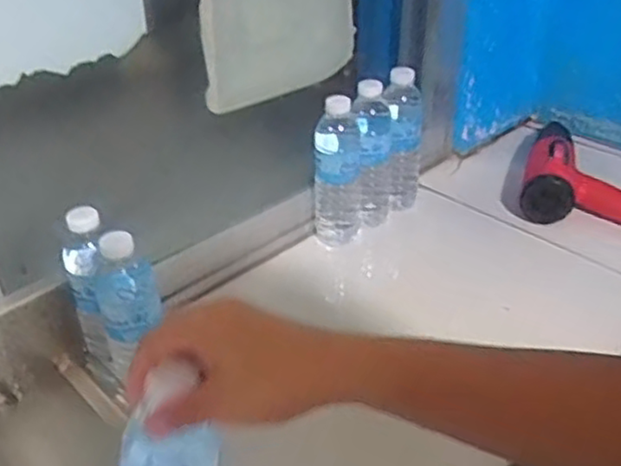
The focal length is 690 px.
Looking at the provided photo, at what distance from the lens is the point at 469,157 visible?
1.167 metres

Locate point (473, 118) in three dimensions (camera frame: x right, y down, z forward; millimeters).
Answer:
(259, -183, 1135)

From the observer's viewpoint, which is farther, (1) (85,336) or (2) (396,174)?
(2) (396,174)

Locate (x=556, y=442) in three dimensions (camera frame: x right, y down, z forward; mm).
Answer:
(132, 114, 376)

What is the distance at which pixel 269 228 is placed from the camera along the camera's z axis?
37.03 inches

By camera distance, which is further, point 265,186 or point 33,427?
point 265,186

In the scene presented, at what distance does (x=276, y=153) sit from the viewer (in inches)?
36.02

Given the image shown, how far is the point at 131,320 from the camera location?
0.651 m

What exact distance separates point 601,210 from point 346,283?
1.194 feet

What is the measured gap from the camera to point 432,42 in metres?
1.160

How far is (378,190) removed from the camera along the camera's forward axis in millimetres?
1014

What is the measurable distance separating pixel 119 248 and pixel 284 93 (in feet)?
1.095

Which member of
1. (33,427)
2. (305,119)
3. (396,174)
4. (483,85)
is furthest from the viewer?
(483,85)

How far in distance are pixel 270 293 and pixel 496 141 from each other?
0.494m

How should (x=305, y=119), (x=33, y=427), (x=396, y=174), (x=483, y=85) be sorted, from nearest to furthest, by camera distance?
(x=33, y=427) → (x=305, y=119) → (x=396, y=174) → (x=483, y=85)

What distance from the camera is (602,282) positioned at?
0.913 m

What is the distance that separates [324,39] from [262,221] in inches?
9.75

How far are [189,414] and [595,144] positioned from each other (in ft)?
3.194

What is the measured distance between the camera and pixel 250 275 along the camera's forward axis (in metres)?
0.935

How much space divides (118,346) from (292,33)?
1.413ft

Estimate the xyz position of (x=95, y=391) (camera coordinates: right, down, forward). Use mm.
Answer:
(-229, 168, 709)

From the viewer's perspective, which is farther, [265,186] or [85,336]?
[265,186]

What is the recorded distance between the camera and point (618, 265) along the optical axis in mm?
913
